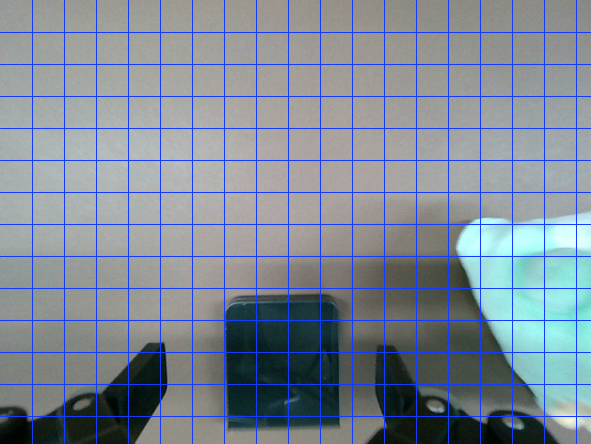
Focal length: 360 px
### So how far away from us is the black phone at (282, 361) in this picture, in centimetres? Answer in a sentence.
The distance between the lens and the black phone at (282, 361) is 22.6 cm.

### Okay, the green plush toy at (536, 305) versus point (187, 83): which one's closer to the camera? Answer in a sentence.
Of the green plush toy at (536, 305) and point (187, 83), the one in front from the camera's view is the green plush toy at (536, 305).

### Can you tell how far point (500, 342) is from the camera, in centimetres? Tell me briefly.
Point (500, 342) sits 21.8 cm from the camera.

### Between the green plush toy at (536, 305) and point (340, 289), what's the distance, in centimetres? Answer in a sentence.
The distance of the green plush toy at (536, 305) from point (340, 289) is about 10.8 cm.

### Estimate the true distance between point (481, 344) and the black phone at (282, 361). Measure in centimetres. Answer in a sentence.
Point (481, 344) and the black phone at (282, 361) sit about 13.3 cm from each other.

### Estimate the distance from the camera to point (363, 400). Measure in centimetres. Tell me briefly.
Point (363, 400) sits 23.5 cm from the camera.

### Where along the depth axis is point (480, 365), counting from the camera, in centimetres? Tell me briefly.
The picture puts point (480, 365) at a depth of 23.6 cm.

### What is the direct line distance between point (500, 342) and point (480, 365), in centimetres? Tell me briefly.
The distance separating point (500, 342) and point (480, 365) is roughly 2.9 cm.

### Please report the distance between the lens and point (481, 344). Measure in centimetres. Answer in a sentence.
In this image, the depth of point (481, 344) is roughly 23.6 cm.

